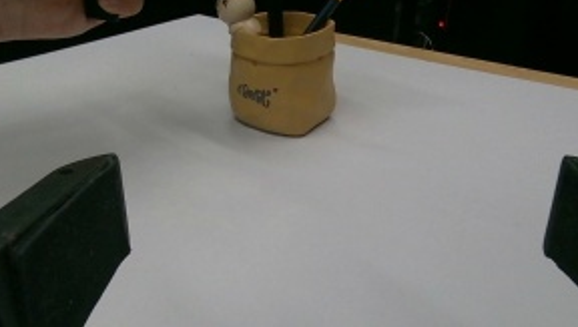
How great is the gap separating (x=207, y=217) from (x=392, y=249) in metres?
0.105

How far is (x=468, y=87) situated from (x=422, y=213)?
0.673 ft

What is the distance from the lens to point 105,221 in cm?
8.0

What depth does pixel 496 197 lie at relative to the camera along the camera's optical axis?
25.6cm

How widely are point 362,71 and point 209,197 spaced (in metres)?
0.248

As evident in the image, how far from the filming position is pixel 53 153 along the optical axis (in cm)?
32.6

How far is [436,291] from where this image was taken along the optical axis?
198 mm

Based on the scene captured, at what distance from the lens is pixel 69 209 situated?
0.069 metres

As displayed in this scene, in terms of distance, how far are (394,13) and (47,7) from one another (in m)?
1.515

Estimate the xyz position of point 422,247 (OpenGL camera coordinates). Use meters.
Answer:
(0.068, -0.043, -0.223)

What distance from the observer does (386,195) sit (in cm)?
26.3

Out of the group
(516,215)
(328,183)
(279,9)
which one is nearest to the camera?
(516,215)

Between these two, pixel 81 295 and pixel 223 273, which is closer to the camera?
pixel 81 295

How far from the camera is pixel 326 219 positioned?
246 millimetres

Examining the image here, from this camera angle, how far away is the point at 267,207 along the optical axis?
0.258m

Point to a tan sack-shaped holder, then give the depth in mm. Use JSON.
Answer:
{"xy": [285, 81], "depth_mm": 308}

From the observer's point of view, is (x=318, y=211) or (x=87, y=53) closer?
(x=318, y=211)

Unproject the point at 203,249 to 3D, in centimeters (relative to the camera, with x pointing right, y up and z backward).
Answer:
(-4.4, -4.5, -23.0)
